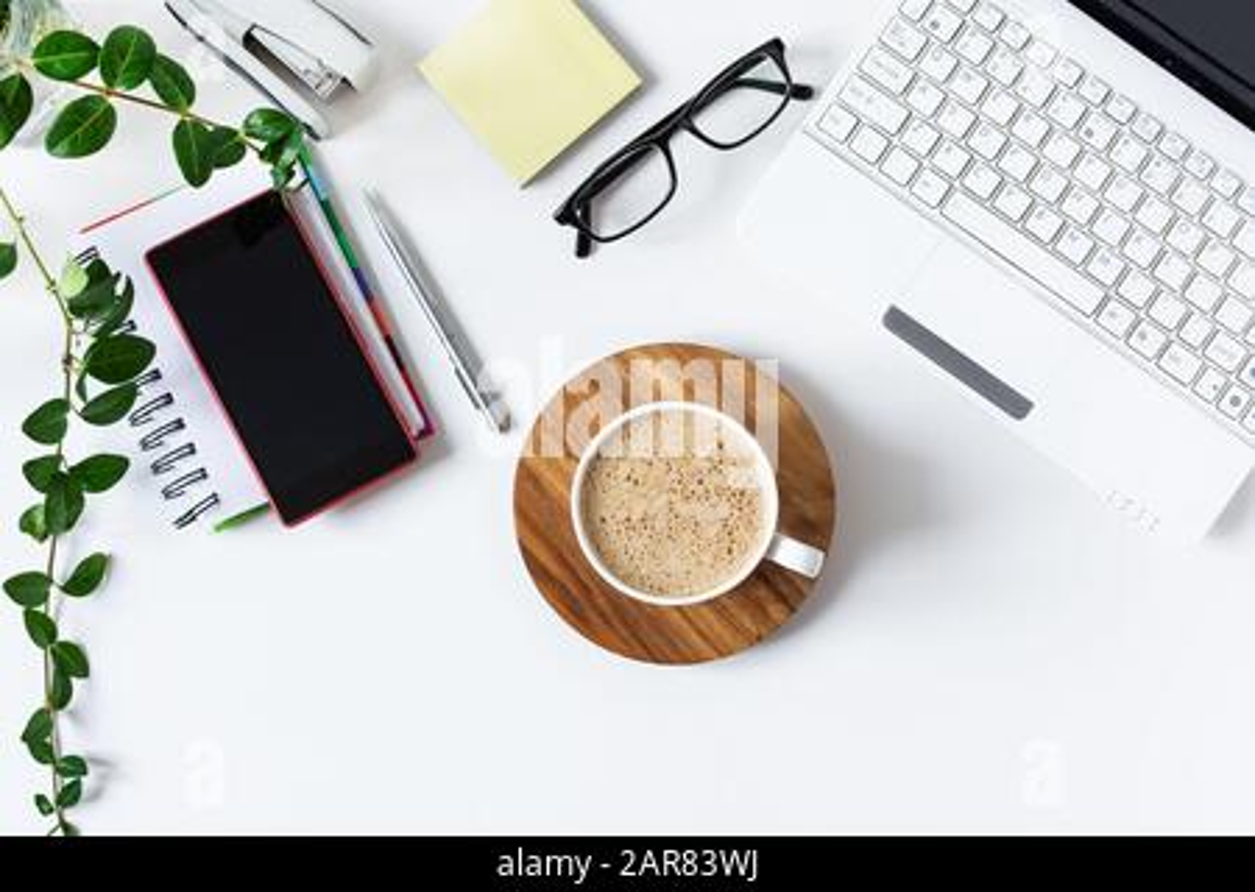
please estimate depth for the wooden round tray 39.4 inches
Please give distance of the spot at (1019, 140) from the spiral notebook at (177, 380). 16.5 inches
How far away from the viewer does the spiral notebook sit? 40.3 inches
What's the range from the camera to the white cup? 37.5 inches
